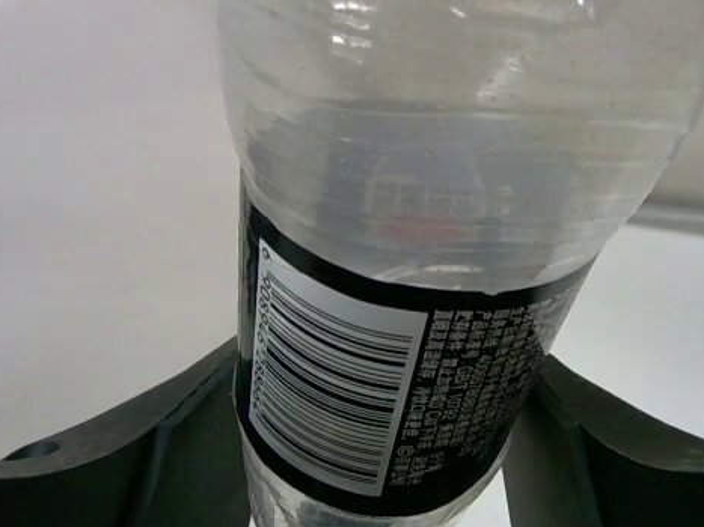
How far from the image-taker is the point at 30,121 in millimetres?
740

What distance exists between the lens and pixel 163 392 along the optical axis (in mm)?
102

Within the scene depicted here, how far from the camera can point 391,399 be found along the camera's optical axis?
0.258 feet

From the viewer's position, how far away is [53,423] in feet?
2.624

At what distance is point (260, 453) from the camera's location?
98 millimetres

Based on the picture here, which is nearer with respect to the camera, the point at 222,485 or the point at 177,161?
the point at 222,485

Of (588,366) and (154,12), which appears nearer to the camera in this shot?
(588,366)

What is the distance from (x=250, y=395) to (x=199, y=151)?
2.616ft

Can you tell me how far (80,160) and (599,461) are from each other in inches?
31.94

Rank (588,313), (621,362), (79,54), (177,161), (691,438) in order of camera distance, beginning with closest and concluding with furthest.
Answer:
(691,438), (621,362), (588,313), (79,54), (177,161)

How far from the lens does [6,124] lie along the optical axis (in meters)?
0.729

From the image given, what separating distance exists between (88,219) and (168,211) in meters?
0.099

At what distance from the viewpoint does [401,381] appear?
7.7 cm

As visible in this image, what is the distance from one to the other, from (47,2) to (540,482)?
82.5 cm

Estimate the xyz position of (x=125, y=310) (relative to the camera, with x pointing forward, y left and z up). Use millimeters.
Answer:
(826, 302, -63)

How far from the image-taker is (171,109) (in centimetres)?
82.0

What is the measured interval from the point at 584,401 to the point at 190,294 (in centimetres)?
82.3

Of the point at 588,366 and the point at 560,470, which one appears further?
the point at 588,366

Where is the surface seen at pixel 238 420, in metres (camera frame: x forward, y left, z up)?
(0.109, 0.020, -0.028)

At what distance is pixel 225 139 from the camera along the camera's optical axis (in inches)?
33.97

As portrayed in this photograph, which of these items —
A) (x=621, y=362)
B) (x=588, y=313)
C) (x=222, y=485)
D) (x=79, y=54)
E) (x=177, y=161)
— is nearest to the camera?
(x=222, y=485)

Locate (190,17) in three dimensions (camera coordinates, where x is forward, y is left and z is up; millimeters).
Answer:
(816, 216, 332)

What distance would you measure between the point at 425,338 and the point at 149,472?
0.038m
